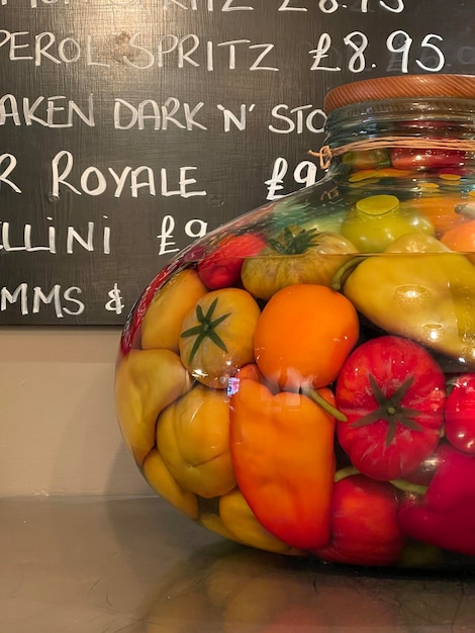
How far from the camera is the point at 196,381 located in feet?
1.79

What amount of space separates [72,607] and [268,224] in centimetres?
32

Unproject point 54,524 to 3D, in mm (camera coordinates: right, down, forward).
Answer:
(-183, 208, 793)

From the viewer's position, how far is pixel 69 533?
2.48 feet

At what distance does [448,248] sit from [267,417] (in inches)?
6.9

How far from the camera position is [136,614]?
1.72ft

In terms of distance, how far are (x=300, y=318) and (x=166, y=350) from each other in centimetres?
12

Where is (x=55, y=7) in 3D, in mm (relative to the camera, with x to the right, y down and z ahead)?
(-207, -351, 900)

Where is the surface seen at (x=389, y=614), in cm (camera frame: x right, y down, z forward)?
(10, 19, 51)

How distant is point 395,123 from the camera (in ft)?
2.02

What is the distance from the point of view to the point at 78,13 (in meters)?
0.90

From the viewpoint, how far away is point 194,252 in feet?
2.15

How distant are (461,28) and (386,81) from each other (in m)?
0.35

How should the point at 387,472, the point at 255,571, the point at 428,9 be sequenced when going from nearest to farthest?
the point at 387,472, the point at 255,571, the point at 428,9

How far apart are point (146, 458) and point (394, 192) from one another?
0.28 meters

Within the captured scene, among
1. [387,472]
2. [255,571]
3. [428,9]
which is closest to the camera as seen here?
[387,472]

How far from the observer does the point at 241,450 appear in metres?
0.52

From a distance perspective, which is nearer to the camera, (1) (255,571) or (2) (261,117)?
(1) (255,571)

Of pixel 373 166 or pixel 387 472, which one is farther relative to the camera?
pixel 373 166

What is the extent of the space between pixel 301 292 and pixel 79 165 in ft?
1.52

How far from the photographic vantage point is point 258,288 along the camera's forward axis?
54 centimetres

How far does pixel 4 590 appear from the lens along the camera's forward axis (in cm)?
59

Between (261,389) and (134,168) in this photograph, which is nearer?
(261,389)
